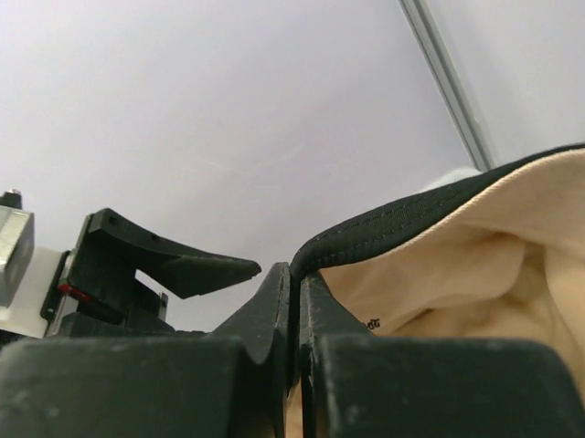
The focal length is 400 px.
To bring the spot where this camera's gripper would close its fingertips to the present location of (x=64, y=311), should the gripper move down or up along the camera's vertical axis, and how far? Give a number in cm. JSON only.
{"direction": "down", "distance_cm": 3.5}

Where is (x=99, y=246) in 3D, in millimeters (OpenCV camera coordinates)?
(-132, 19, 272)

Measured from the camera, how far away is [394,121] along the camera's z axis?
0.765 m

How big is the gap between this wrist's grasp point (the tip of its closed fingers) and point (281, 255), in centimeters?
70.6

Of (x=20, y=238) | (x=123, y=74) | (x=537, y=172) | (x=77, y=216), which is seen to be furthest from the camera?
(x=77, y=216)

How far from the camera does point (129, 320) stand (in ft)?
0.885

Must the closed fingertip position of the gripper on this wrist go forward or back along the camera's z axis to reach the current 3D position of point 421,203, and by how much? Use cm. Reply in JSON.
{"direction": "back", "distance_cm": 2.0}

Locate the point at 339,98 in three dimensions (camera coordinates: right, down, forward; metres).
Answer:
(0.088, -0.223, 0.729)

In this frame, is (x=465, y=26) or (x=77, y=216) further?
(x=77, y=216)

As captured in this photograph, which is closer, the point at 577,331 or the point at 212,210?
the point at 577,331

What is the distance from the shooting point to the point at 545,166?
0.115 m

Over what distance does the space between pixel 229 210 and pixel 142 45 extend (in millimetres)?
324

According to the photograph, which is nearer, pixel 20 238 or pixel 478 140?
pixel 20 238

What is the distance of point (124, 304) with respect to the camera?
0.271 m

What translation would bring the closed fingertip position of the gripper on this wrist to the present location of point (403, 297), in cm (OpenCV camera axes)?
(4.6, 1.3, 1.4)

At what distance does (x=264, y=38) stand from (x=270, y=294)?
64.7cm

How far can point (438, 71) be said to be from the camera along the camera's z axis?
71.7 centimetres

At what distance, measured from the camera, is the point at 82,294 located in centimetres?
24.7

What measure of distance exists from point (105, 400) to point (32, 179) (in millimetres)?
814

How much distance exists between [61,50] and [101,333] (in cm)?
58.0

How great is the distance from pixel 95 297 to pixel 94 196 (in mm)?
549

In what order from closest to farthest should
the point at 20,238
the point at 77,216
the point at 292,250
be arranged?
the point at 20,238 < the point at 77,216 < the point at 292,250

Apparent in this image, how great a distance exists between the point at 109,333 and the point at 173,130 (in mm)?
534

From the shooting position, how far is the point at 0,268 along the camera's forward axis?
0.196 meters

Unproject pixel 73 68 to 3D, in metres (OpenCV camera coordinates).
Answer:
(-0.353, -0.243, 0.645)

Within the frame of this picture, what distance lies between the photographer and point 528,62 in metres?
0.523

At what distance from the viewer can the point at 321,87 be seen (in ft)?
2.346
